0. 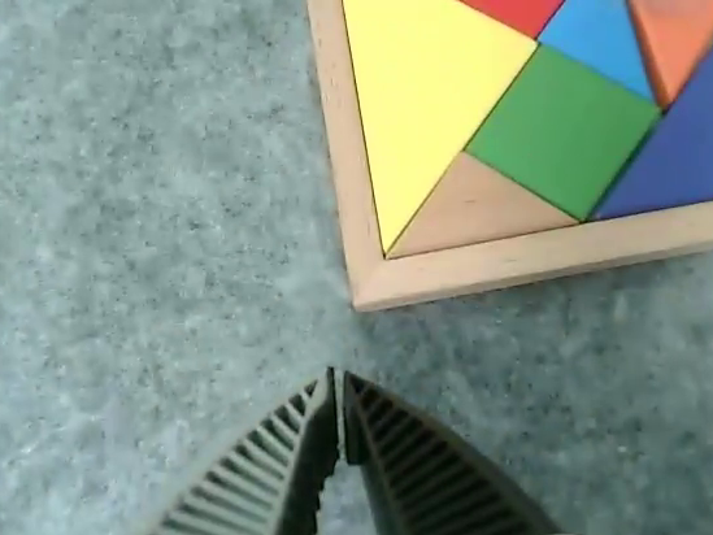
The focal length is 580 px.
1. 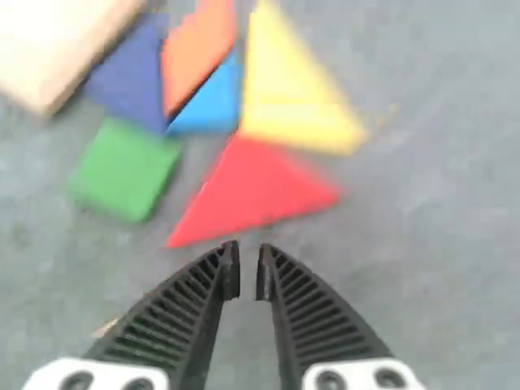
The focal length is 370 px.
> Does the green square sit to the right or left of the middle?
Left
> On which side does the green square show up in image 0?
Right
